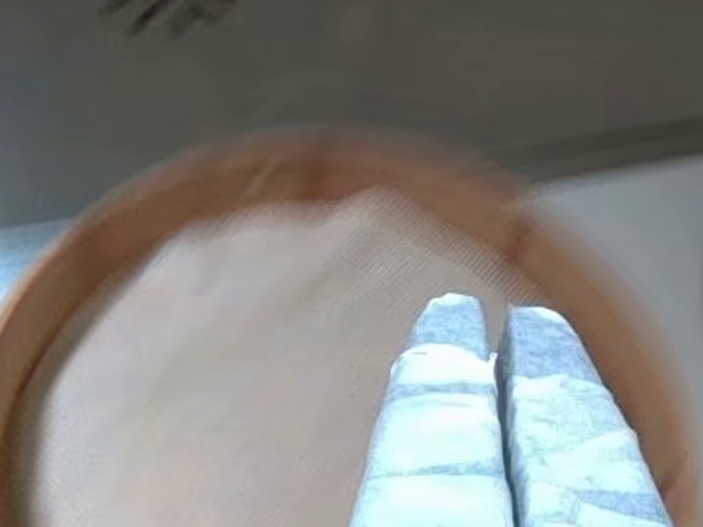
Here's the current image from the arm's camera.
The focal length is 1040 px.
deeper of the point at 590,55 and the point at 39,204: point at 590,55
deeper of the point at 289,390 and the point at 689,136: point at 689,136
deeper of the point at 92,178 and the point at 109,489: point at 92,178
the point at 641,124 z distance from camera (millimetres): 569
